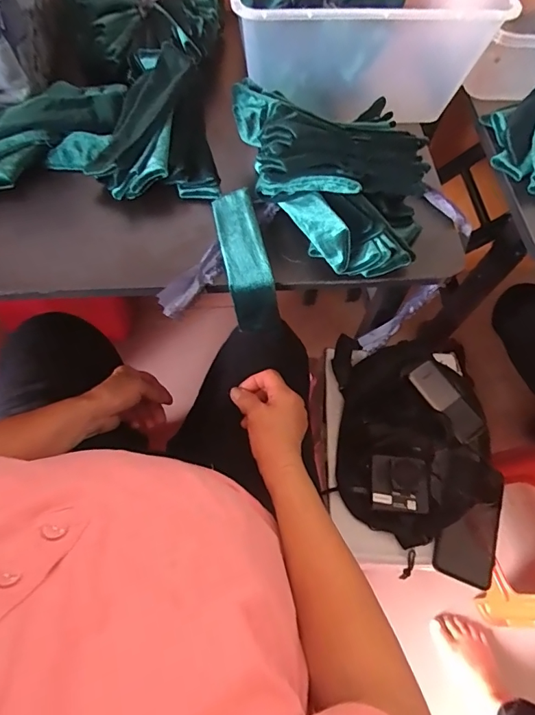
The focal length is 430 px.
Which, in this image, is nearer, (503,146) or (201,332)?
(503,146)

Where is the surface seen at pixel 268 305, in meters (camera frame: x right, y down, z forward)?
(0.001, -0.054, 0.445)

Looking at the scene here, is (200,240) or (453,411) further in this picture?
(453,411)

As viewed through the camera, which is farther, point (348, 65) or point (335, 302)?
point (335, 302)

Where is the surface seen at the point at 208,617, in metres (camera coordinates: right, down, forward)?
(-0.030, 0.132, 0.230)

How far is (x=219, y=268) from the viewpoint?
0.441 metres

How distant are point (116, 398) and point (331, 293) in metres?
0.903

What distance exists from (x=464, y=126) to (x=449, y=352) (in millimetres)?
399

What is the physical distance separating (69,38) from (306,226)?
38.5 centimetres

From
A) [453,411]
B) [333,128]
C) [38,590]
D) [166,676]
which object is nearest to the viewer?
[166,676]

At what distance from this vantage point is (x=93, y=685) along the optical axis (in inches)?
7.36

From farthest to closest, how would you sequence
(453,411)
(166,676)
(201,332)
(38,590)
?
(201,332) → (453,411) → (38,590) → (166,676)

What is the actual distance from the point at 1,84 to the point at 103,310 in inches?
29.70

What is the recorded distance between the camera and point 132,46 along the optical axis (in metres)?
0.508

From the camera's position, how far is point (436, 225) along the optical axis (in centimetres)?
48.5

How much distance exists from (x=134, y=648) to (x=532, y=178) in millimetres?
584

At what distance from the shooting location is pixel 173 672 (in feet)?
0.647

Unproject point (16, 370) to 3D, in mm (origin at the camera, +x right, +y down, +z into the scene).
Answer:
(-353, 17, 619)

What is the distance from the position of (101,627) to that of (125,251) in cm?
34.4

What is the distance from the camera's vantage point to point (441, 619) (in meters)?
0.976

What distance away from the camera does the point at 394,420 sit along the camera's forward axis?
0.615 metres

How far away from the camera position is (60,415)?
52.1 centimetres

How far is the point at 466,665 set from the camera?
0.919 meters
